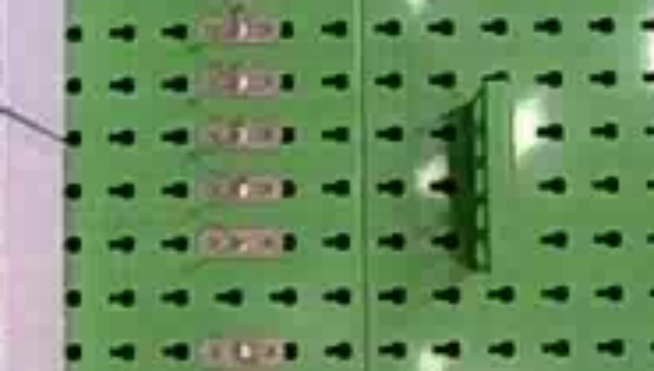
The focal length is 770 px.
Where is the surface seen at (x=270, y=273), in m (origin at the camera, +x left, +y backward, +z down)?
(0.054, -0.705, 0.083)

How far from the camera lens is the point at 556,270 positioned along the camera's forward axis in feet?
2.368

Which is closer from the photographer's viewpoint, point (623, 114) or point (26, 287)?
point (26, 287)

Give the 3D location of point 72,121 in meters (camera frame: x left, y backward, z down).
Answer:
(0.241, -0.709, -0.060)

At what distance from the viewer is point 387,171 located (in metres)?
0.722

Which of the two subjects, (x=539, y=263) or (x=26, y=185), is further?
(x=539, y=263)

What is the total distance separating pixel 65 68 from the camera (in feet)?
2.336

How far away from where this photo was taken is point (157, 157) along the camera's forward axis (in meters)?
0.711

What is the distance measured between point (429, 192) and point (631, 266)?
19.8 centimetres

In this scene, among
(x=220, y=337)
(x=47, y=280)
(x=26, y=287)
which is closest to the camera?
(x=26, y=287)

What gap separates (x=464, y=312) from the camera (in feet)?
2.337

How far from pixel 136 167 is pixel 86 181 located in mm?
49

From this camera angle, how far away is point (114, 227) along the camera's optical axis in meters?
0.701

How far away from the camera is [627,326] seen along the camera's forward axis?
28.37 inches

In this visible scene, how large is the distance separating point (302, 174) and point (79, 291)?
0.771 feet

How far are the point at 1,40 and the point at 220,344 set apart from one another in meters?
0.324

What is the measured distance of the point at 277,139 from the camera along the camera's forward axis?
0.719m

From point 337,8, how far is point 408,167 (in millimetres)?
164

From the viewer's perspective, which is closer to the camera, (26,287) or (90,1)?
(26,287)

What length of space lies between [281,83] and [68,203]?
23.0 cm

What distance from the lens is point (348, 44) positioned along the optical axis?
733 millimetres

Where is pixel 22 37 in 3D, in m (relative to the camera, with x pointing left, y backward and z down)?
(0.242, -0.595, -0.118)

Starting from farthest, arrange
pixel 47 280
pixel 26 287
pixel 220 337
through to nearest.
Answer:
pixel 220 337
pixel 47 280
pixel 26 287
